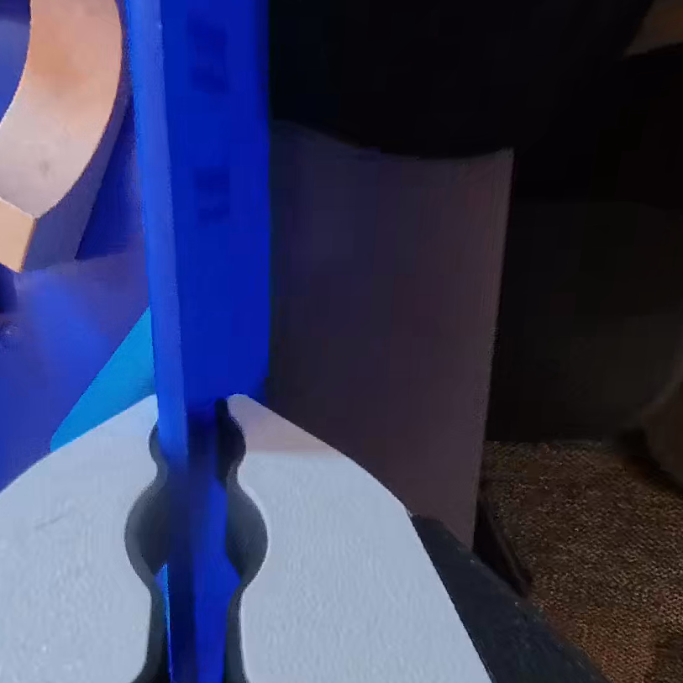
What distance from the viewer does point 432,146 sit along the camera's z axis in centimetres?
19.7

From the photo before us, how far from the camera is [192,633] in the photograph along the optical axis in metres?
0.121

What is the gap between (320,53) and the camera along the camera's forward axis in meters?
0.190

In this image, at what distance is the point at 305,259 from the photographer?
0.217 meters

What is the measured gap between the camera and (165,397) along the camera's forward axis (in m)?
0.109

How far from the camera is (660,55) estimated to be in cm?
36.1

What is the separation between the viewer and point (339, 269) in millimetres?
217

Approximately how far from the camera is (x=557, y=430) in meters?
0.297

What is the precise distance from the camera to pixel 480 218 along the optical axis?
0.688 feet
